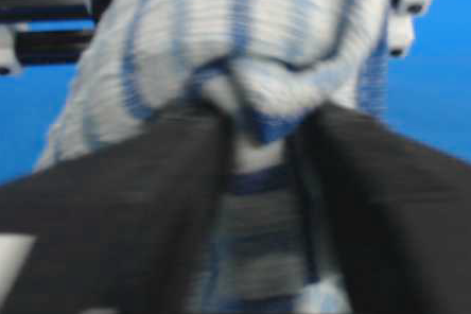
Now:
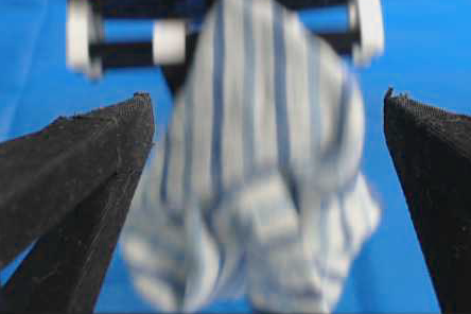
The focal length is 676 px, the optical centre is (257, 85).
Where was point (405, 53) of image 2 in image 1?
[421, 31]
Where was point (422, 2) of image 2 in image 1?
out of view
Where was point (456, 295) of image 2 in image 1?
on the gripper
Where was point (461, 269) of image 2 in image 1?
on the gripper
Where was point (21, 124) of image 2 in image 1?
out of view
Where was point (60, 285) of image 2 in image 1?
on the gripper
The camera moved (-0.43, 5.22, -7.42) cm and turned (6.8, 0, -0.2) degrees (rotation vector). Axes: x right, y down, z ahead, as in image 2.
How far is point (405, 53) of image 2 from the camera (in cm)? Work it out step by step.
Same point in image 1: (421, 31)
Lens distortion: small
Without the rotation = (421, 31) rotated by (-6.8, 0, 0.2) degrees = (421, 112)
Disparity in y = 112 - 53 = 59 px
Pixels from centre = 112 - 85 = 27 px
Depth = (focal length * move down - pixels from centre * move ahead) / disparity = (676 * 5.22 - 27 * (-7.42)) / 59 = (3528.72 - (-200.34)) / 59 = 3729.06 / 59 = 63.2 cm
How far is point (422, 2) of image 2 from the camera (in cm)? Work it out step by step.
Same point in image 1: out of view, so can't triangulate
Depth by eye ≈ 68.9 cm
